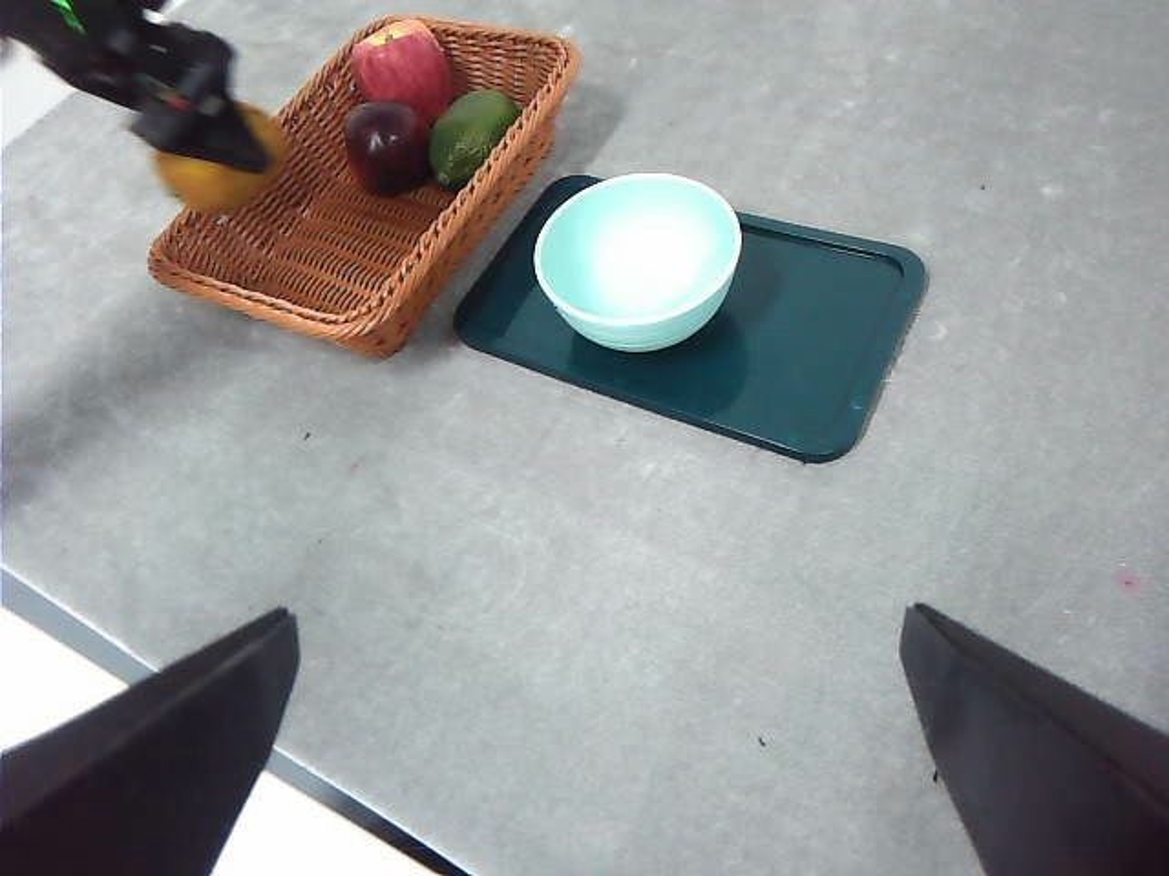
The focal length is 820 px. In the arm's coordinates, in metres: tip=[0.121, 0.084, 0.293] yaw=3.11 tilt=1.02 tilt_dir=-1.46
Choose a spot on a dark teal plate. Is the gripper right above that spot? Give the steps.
Dark teal plate: pixel (780, 375)
Spot straight below the gripper: below the image
Offset right in the image: about 0.049 m
Offset up in the image: about 0.265 m
Image right, in the arm's axes = (cos(yaw), sin(yaw)) = (cos(3.11), sin(3.11)) = (-1.000, 0.032)
Image up, in the arm's axes = (-sin(yaw), cos(yaw)) = (-0.032, -1.000)
Move = offset right * image right + offset up * image up = 0.049 * (-1.000, 0.032) + 0.265 * (-0.032, -1.000) = (-0.057, -0.263) m
Target = tip + move = (0.121, 0.084) + (-0.057, -0.263) = (0.064, -0.179) m
Length of the move = sqrt((-0.057)^2 + (-0.263)^2) = 0.269 m
Lined up (within 0.02 m)? 0.269 >= 0.02, so no
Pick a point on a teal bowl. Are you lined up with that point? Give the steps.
Teal bowl: pixel (634, 256)
Spot straight below the gripper: below the image
Offset right in the image: about -0.031 m
Offset up in the image: about 0.351 m
Image right, in the arm's axes = (cos(yaw), sin(yaw)) = (cos(3.11), sin(3.11)) = (-1.000, 0.032)
Image up, in the arm's axes = (-sin(yaw), cos(yaw)) = (-0.032, -1.000)
Move = offset right * image right + offset up * image up = -0.031 * (-1.000, 0.032) + 0.351 * (-0.032, -1.000) = (0.020, -0.352) m
Target = tip + move = (0.121, 0.084) + (0.020, -0.352) = (0.141, -0.268) m
Length of the move = sqrt(0.020^2 + (-0.352)^2) = 0.353 m
Lined up (within 0.02 m)? 0.353 >= 0.02, so no
